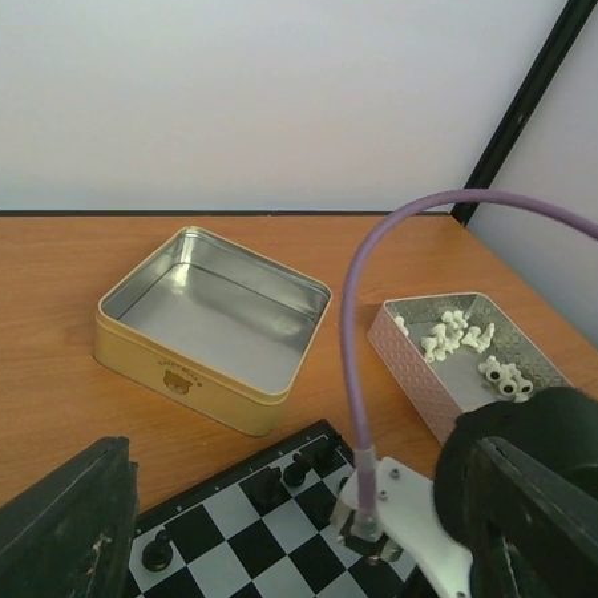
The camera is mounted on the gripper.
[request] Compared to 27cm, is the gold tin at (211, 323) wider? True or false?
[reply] false
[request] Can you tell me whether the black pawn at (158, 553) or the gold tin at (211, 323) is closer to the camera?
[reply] the black pawn
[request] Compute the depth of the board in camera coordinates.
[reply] roughly 35.7cm
